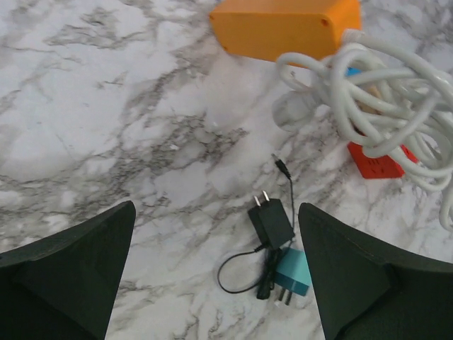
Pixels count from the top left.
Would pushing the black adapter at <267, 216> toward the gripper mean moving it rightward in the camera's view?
no

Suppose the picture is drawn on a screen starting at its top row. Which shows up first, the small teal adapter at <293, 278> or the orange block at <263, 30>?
the orange block

